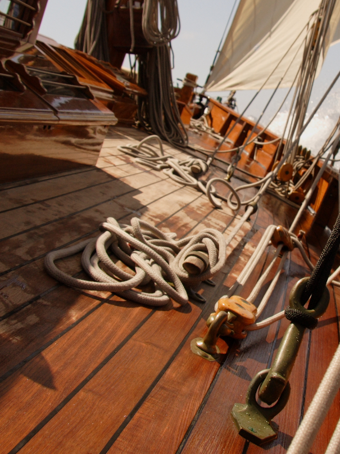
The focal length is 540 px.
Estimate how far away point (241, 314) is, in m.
1.750
